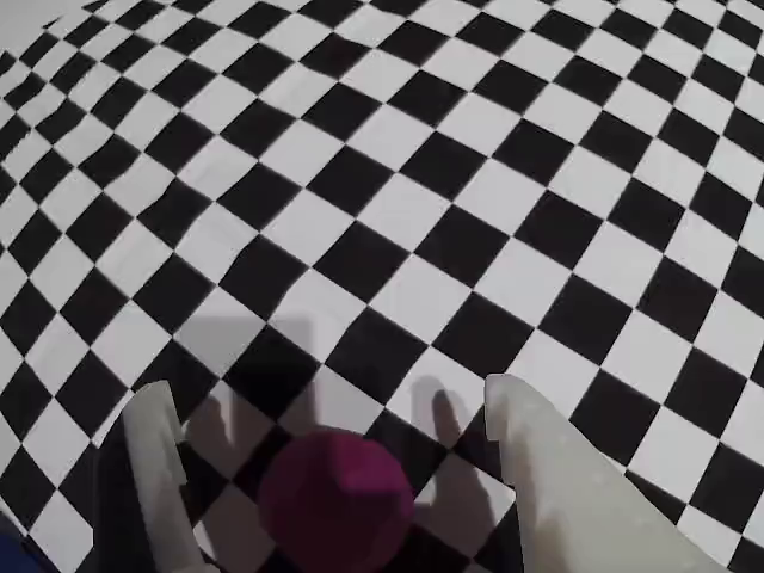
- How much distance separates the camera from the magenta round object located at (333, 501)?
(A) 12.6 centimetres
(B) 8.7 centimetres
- A
